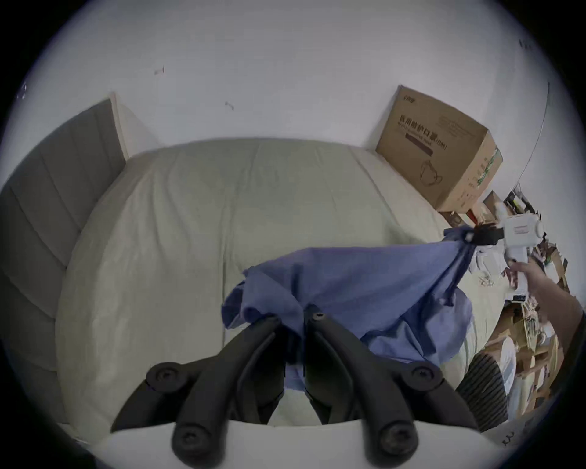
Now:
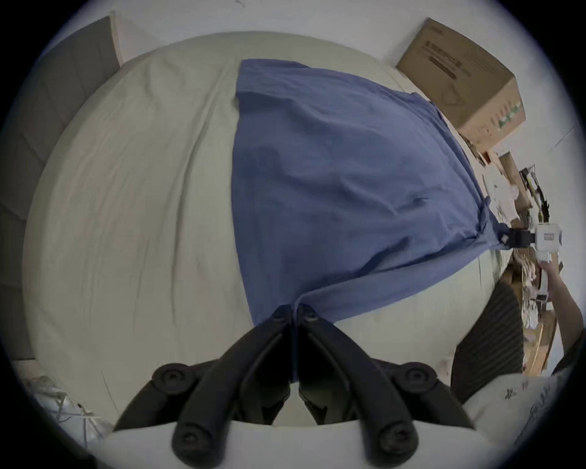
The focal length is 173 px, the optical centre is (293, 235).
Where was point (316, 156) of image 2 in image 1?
hidden
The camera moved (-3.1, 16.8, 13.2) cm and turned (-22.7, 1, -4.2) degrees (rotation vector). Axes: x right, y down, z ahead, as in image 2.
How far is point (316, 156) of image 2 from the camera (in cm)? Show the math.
In image 1: hidden, so can't triangulate
Depth by eye: about 16.5 cm
